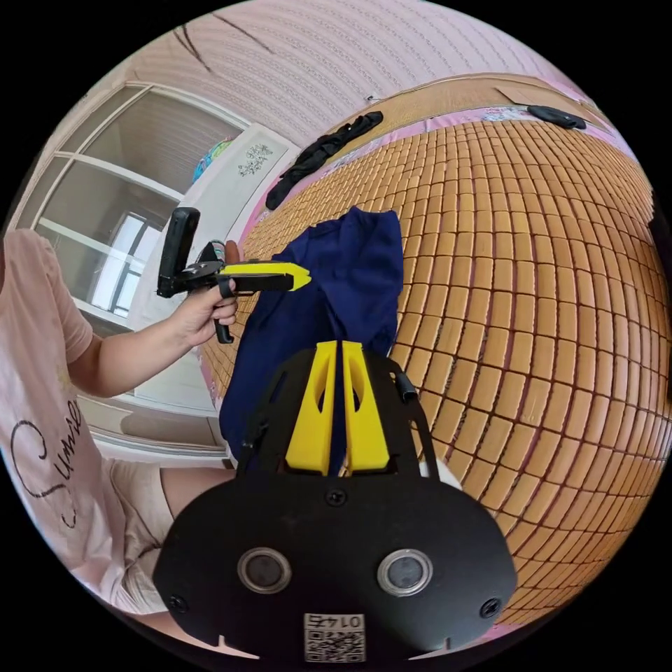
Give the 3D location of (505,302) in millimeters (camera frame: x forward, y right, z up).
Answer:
(158, 182, 43)

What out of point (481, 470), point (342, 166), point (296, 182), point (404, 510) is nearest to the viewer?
point (404, 510)

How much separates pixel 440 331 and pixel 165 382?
1851 millimetres

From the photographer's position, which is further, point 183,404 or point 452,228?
point 183,404

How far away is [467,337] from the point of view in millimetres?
181

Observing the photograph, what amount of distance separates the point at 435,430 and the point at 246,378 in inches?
16.91

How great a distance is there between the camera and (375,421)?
71 mm

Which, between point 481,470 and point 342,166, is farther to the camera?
point 342,166

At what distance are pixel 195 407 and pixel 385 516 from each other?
1946 millimetres

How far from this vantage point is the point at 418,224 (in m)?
0.260

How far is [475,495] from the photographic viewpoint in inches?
4.87

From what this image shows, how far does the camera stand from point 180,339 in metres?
0.237

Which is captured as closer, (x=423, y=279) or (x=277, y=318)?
(x=423, y=279)

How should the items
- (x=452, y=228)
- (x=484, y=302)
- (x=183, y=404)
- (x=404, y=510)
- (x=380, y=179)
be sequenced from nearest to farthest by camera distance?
(x=404, y=510)
(x=484, y=302)
(x=452, y=228)
(x=380, y=179)
(x=183, y=404)

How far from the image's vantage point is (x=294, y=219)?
0.631 m

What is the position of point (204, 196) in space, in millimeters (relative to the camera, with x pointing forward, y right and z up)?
(1028, -968, 1090)

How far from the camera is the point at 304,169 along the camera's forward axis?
745 mm

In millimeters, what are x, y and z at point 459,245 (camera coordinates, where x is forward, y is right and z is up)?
(207, 163, 127)

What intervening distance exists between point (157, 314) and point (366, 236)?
1.477 m

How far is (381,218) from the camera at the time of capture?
0.979ft

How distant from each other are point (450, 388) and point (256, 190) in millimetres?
1820

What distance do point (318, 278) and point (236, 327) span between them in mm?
429

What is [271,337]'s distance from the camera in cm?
44.5
